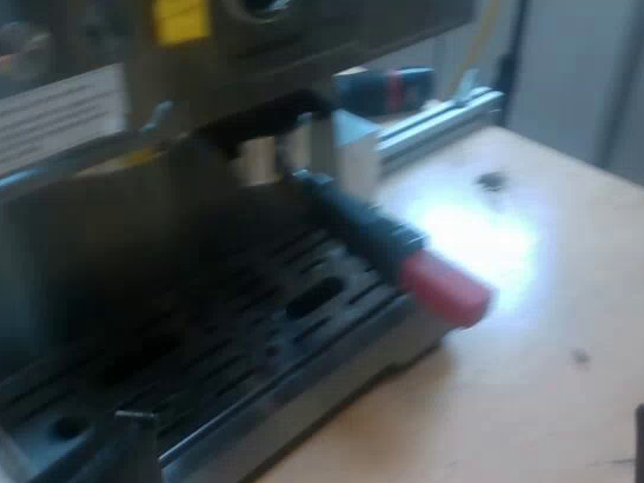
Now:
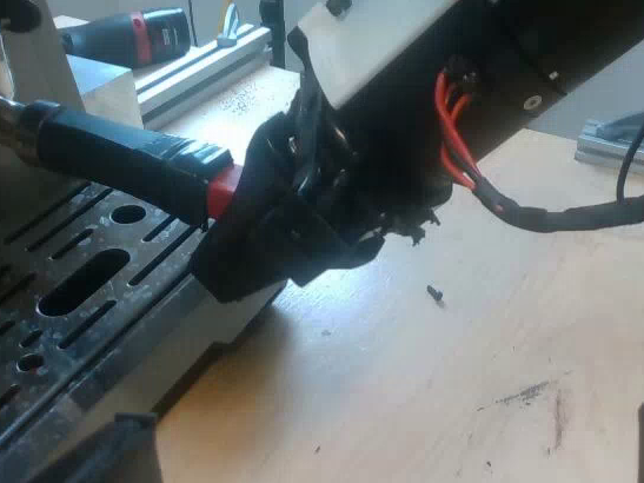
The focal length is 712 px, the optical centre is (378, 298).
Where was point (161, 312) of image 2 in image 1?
[361, 331]
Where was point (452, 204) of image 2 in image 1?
[621, 280]
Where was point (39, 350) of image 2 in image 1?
[276, 343]
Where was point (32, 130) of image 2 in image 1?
[308, 196]
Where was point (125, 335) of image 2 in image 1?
[334, 343]
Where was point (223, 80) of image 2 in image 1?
[448, 135]
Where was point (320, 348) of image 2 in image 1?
[474, 381]
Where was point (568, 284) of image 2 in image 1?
out of view
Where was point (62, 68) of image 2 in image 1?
[330, 136]
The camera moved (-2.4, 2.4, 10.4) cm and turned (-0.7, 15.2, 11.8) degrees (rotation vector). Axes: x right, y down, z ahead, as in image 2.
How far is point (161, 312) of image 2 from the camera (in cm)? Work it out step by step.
In image 1: (361, 331)
Lens distortion: small
Without the rotation = (361, 331) rotated by (0.7, -15.2, -11.8) degrees = (174, 346)
Disparity in y = 346 - 312 = 34 px
Pixels from centre = 346 - 298 = 48 px
Depth = (focal length * move down - pixels from centre * move ahead) / disparity = (712 * 2.4 - 48 * 10.4) / 34 = (1708.8 - 499.2) / 34 = 1209.6 / 34 = 35.6 cm
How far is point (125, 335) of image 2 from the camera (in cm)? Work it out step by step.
In image 1: (334, 343)
Lens distortion: small
Without the rotation = (334, 343) rotated by (0.7, -15.2, -11.8) degrees = (148, 365)
Disparity in y = 365 - 335 = 30 px
Pixels from centre = 365 - 298 = 67 px
Depth = (focal length * move down - pixels from centre * move ahead) / disparity = (712 * 2.4 - 67 * 10.4) / 30 = (1708.8 - 696.8) / 30 = 1012 / 30 = 33.7 cm
